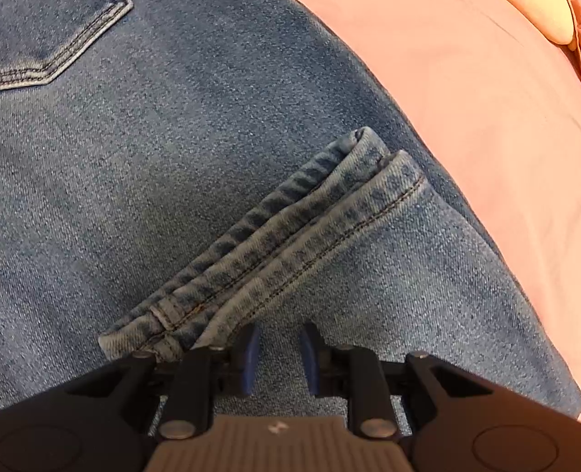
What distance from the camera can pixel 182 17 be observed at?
0.519 ft

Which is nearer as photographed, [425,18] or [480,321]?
[480,321]

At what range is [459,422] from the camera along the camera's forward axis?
5.4 cm

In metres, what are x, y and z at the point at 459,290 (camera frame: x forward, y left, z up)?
(0.144, -0.079, -0.025)

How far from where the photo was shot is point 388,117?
16.4 cm

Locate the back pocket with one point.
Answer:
(23, 20)

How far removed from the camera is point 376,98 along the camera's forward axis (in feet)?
0.545

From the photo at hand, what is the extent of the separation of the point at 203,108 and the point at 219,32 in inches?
1.96

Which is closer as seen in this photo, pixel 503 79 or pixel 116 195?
pixel 116 195

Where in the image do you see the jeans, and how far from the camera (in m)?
[147,170], 0.147 m

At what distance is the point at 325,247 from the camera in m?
0.141

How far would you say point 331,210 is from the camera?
14.3 centimetres

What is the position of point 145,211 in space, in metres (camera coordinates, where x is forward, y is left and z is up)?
(0.145, 0.066, 0.011)

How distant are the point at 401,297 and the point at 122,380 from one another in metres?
0.117

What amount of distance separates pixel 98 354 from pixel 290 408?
8.8cm

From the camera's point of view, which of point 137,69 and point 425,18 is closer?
point 137,69

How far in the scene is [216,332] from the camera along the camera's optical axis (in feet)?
0.416

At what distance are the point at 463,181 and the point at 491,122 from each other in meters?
0.067

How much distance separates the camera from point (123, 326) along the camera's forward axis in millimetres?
131
